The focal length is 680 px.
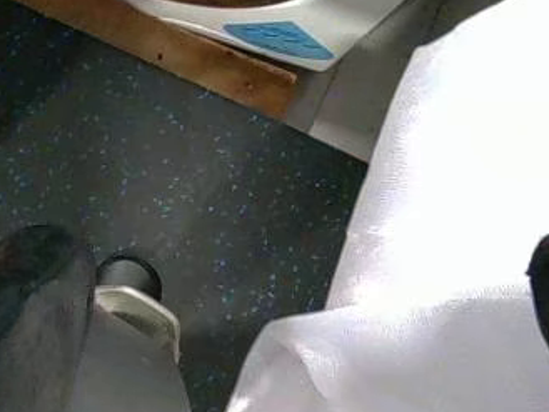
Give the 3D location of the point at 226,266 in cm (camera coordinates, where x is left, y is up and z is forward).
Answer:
(4.6, -5.6, 62.8)

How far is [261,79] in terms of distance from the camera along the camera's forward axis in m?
0.697

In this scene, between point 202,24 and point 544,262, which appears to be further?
point 202,24

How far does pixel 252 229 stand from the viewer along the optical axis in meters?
0.630

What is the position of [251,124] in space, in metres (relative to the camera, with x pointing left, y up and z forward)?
(0.023, 0.077, 0.629)

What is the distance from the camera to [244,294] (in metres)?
0.631

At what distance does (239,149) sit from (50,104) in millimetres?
180

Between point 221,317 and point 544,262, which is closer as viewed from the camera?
point 544,262

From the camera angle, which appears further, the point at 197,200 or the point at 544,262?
the point at 197,200

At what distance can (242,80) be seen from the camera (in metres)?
0.694

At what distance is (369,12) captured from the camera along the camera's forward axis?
48.6 cm

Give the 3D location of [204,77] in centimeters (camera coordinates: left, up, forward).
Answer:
(7.3, 13.2, 68.8)

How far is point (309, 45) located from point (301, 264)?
20.1 centimetres

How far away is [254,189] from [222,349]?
0.153 metres

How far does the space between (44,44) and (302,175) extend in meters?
0.271

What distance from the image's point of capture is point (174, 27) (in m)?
0.681

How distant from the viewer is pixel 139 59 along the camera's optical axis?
620mm

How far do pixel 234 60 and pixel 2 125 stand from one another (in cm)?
24.1

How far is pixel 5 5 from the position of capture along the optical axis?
605 millimetres

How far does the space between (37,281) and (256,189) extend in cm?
55.4

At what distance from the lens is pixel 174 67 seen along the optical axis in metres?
0.683
